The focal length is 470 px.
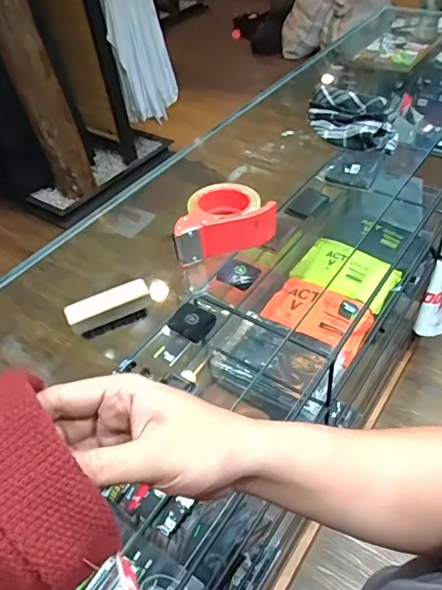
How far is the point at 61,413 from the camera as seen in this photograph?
31.1 centimetres

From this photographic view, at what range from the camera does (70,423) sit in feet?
1.050

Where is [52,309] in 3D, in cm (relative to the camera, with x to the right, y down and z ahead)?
(-88.4, 7.7, 251.6)

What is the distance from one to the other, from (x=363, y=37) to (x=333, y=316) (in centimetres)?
164.4

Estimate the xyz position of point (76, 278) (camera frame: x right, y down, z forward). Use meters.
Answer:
(-0.815, -0.092, 2.702)

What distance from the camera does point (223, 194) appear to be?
2.280 ft

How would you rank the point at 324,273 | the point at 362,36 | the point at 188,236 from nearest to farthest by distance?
the point at 188,236 → the point at 324,273 → the point at 362,36

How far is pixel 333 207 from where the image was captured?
165.7cm

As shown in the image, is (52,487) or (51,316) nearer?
(52,487)

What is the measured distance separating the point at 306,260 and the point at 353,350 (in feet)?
1.200

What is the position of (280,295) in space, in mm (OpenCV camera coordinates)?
(187, 3, 1471)

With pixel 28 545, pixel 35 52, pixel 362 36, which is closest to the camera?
pixel 28 545

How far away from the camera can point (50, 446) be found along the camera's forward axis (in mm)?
248

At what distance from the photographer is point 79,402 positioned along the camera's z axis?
30.9cm

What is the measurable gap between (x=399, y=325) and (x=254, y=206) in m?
1.430

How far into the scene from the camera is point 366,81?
1858 mm

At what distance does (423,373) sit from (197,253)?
1.632 meters

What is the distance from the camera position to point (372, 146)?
82.2cm

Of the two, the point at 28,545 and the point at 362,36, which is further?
the point at 362,36

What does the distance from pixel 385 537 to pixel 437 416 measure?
1694 mm

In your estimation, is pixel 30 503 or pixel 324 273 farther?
pixel 324 273

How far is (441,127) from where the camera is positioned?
5.515 feet
